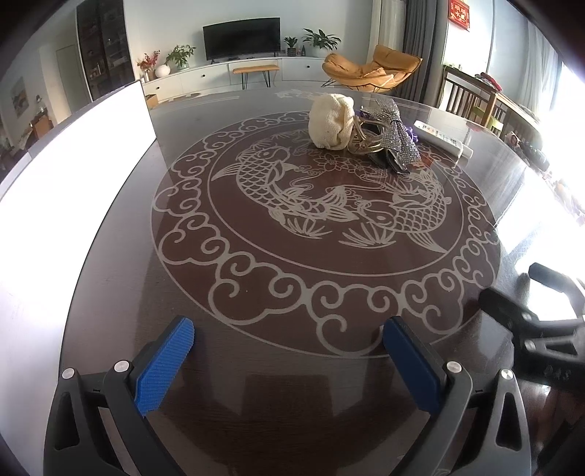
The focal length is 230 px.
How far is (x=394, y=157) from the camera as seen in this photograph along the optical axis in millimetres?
197

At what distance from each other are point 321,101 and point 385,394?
0.798 ft

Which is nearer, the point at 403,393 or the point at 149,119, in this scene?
the point at 403,393

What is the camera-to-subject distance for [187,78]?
6.241ft

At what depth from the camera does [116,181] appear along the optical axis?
0.617 feet

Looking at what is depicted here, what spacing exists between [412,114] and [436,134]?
14.6cm

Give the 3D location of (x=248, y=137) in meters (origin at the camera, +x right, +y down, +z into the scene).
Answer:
(-0.046, -0.140, 0.244)

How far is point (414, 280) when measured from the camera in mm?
131

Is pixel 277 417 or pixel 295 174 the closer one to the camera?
pixel 277 417

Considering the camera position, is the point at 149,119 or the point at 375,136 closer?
the point at 375,136

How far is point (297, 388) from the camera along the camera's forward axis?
9.6cm

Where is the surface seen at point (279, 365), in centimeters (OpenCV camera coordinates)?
(-0.4, 5.6, 10.3)

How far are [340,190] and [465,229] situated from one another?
12.4cm

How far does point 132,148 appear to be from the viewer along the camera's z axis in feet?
0.690

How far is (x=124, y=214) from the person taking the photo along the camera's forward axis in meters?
0.170

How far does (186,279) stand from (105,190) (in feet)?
0.504

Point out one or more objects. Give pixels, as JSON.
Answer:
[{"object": "white panel", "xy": [73, 153]}]

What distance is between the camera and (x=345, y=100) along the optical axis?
0.176 metres
